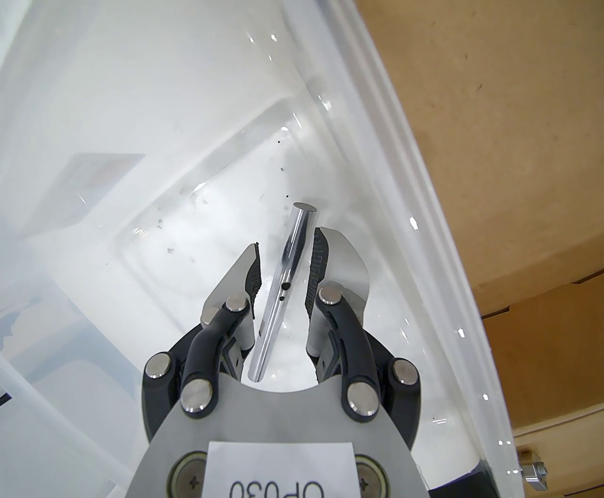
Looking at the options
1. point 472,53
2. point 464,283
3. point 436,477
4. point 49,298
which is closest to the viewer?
point 472,53

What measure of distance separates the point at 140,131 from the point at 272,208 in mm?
91

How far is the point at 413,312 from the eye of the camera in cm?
14.2

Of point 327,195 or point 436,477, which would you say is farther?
point 436,477

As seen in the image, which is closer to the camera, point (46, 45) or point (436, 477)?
point (46, 45)

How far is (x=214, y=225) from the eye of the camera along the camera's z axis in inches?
5.96

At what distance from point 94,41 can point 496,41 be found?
20.5cm

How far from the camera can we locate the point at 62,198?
6.83 inches

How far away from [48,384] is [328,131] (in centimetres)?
42.0

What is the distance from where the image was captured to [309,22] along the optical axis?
95mm

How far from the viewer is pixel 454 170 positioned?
108 mm

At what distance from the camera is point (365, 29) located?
3.64 inches

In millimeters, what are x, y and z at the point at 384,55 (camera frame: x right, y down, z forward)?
(44, -84, 96)

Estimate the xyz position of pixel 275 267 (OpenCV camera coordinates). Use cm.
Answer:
(-0.8, 1.6, 15.3)

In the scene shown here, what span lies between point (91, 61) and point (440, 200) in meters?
0.212

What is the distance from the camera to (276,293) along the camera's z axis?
5.77 inches

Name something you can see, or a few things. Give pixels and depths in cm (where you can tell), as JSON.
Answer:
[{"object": "polished steel rod", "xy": [281, 287], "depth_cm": 14.2}, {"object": "clear plastic tray", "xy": [395, 197]}]

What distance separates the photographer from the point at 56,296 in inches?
9.01
